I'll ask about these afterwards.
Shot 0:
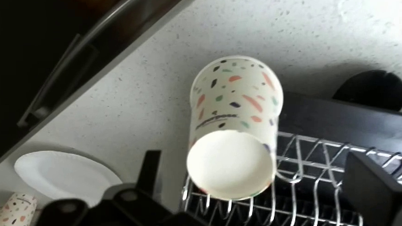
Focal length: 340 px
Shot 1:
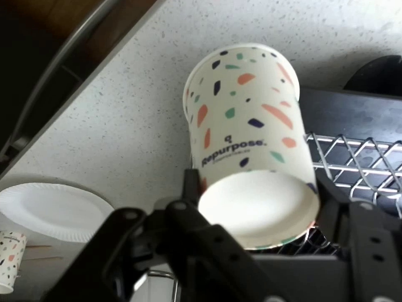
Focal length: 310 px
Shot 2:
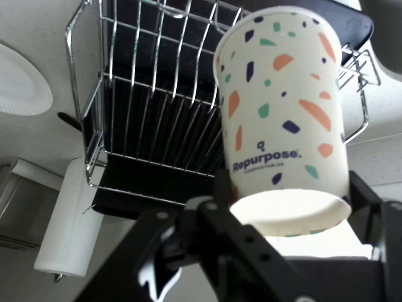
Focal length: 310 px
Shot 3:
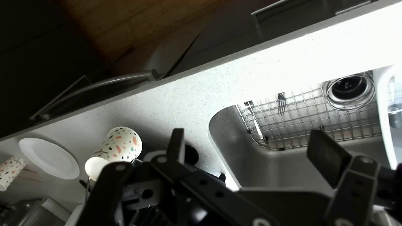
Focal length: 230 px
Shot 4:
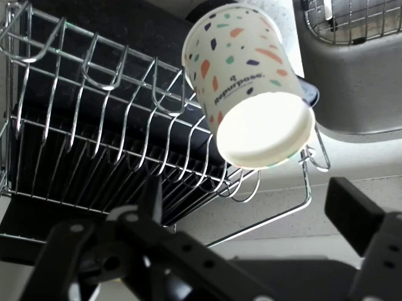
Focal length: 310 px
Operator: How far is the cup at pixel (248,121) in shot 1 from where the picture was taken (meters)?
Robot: 0.148m
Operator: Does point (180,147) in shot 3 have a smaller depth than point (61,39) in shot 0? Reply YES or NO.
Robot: YES
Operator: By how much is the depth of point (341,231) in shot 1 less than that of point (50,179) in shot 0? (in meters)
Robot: 0.569m
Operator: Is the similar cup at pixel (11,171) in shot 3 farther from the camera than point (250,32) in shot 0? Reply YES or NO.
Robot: YES
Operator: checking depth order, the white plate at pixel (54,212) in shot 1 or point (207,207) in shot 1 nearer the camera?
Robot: point (207,207) in shot 1
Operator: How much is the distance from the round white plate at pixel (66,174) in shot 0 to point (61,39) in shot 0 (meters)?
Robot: 0.909m
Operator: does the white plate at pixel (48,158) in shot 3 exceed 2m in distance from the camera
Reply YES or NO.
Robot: NO
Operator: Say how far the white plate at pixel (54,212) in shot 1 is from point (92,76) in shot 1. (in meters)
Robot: 0.357m
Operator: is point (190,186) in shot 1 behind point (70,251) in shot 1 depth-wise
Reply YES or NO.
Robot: NO
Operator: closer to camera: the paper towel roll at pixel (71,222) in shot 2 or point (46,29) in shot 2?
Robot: point (46,29) in shot 2
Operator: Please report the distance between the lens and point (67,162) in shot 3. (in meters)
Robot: 0.835m
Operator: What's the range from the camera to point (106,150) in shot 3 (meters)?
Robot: 0.455m
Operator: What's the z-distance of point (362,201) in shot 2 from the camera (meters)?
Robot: 0.131m
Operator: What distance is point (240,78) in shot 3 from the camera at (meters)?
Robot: 0.458m
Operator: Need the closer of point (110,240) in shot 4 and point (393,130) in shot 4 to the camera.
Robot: point (110,240) in shot 4
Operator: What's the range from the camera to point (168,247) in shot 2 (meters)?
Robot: 0.113m
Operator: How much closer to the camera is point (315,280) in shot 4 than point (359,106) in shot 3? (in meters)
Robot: 0.561m
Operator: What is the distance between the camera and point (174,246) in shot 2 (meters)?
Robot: 0.115m
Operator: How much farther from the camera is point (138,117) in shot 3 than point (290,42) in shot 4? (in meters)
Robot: 0.244m
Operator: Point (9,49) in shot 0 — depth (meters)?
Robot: 1.316m
